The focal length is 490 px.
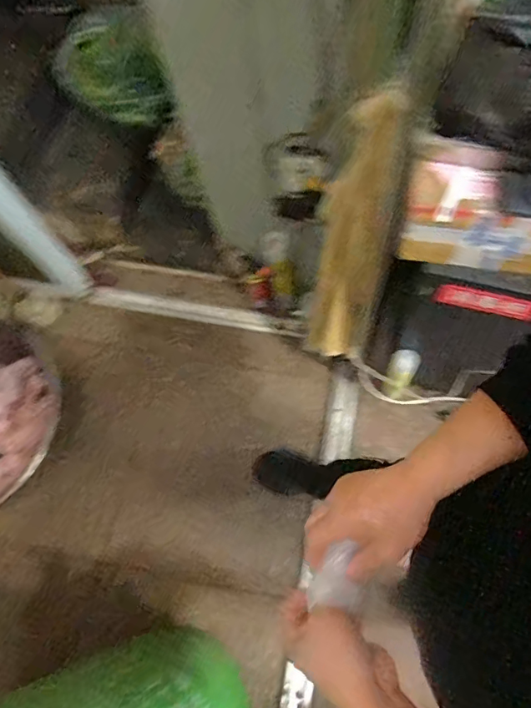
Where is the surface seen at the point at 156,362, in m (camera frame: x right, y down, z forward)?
(-0.332, 0.026, 1.574)

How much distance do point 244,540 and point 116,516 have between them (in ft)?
1.204

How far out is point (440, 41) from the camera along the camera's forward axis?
665 mm

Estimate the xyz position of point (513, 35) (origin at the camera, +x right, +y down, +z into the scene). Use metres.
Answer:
(0.355, -0.456, 0.673)

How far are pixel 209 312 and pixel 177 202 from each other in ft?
1.217

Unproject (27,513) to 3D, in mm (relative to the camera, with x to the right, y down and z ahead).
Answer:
(-649, 439, 1431)

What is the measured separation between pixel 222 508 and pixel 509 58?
1.225 meters

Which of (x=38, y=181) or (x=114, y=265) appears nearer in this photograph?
(x=38, y=181)

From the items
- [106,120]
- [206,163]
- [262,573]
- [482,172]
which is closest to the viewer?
[482,172]

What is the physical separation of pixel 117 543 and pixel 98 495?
0.144 meters

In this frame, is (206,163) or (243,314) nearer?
(206,163)

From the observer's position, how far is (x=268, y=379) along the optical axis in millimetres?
1555

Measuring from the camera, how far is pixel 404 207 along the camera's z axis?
80.4 centimetres

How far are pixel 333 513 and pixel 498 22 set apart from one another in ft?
2.355

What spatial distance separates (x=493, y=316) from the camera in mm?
980

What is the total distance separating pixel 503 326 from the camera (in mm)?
1005

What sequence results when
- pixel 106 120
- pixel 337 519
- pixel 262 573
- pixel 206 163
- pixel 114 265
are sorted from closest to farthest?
pixel 337 519 < pixel 206 163 < pixel 262 573 < pixel 106 120 < pixel 114 265

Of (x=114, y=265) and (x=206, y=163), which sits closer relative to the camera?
(x=206, y=163)

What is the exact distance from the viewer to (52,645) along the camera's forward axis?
4.208ft

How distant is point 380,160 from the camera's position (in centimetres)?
74.3

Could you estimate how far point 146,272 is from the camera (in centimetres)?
176.1

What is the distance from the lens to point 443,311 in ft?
3.333

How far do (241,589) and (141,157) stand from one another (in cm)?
128.9
